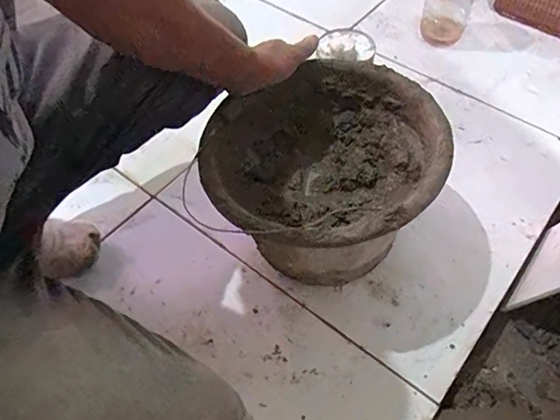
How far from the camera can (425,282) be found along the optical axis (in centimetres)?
64.9

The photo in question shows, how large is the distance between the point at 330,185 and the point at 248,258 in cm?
16.3

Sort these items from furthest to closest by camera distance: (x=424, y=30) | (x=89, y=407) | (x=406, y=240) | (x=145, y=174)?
(x=424, y=30), (x=145, y=174), (x=406, y=240), (x=89, y=407)

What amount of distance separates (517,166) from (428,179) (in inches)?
13.51

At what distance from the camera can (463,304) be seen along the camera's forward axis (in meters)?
0.625

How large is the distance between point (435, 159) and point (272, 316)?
0.291 metres

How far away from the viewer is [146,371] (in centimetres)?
29.0

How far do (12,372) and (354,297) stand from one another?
446 mm

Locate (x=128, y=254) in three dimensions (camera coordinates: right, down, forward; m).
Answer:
(-0.223, 0.066, 0.717)

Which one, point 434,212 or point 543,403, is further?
point 434,212

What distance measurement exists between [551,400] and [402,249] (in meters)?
0.268

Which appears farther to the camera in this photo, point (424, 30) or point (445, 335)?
point (424, 30)

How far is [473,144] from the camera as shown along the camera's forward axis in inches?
30.88

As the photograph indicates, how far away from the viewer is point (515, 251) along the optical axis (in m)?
0.668

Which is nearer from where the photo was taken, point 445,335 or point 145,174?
point 445,335

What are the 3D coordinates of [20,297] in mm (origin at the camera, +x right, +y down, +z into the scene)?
(-190, 64, 361)

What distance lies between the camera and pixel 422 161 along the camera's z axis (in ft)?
1.882

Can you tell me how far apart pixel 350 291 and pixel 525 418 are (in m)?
0.264

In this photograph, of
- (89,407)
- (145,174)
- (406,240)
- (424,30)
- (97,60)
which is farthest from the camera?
(424,30)

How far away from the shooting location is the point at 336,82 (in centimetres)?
65.6

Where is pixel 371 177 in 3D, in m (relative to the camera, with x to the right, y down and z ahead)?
(0.115, -0.041, 0.591)

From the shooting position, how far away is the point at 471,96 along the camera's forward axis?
2.841 ft

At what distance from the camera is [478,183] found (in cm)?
74.5
